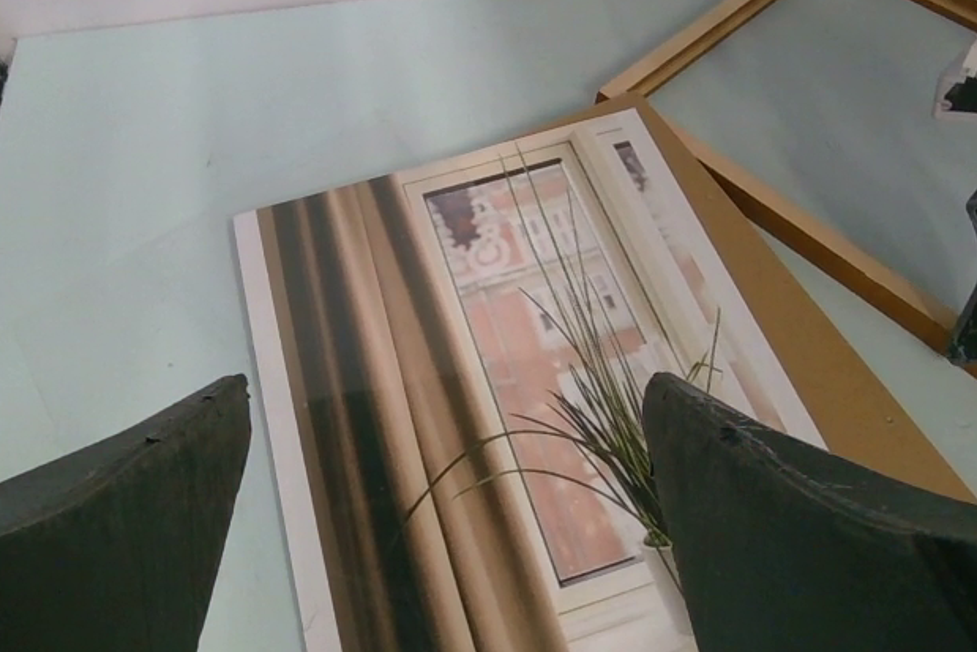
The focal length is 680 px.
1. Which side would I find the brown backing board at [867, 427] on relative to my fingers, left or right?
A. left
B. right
B.
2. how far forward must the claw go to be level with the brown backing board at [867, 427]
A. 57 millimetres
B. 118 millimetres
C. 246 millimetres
B.
